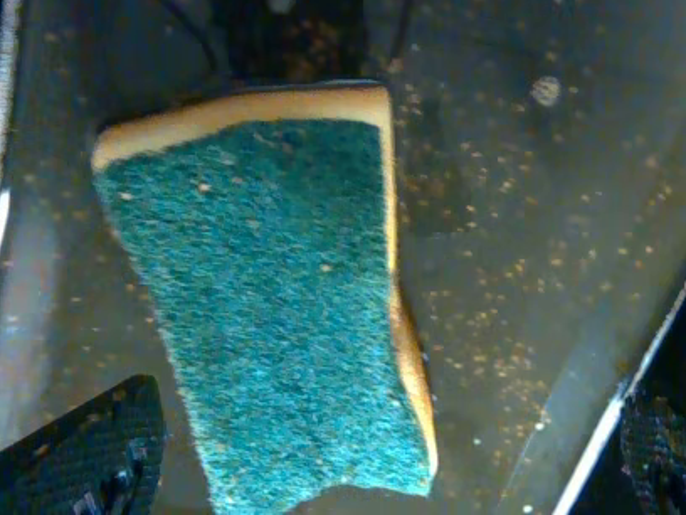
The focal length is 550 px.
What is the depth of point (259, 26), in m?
0.112
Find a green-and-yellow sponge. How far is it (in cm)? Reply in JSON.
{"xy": [273, 280], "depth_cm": 10.1}
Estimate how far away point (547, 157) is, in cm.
13.4
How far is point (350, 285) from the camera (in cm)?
10.3
